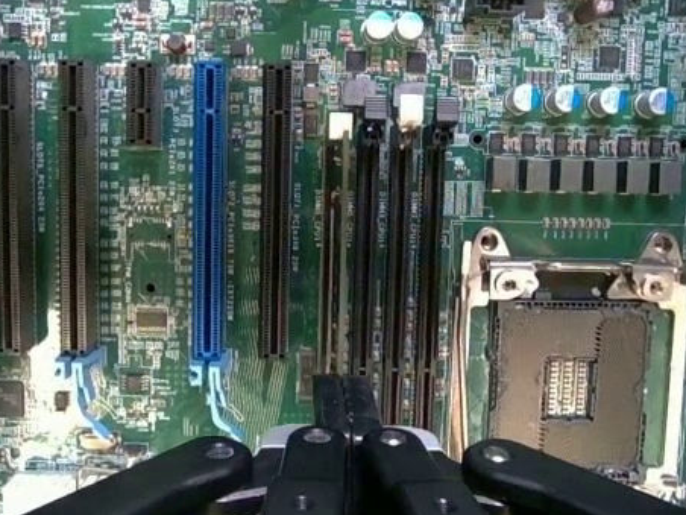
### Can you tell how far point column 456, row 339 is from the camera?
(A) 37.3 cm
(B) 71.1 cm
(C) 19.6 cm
(C)

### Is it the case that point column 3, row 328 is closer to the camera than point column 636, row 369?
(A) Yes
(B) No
(A)

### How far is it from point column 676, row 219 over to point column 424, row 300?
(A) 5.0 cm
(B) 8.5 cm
(B)

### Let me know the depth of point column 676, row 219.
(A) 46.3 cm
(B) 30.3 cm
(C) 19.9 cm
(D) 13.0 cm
(C)

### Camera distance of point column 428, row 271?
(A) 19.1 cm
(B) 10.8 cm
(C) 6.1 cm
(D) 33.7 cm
(A)

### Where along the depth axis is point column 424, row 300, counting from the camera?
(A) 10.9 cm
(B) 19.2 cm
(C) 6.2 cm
(B)

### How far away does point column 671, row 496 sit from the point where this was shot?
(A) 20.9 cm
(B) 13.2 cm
(A)

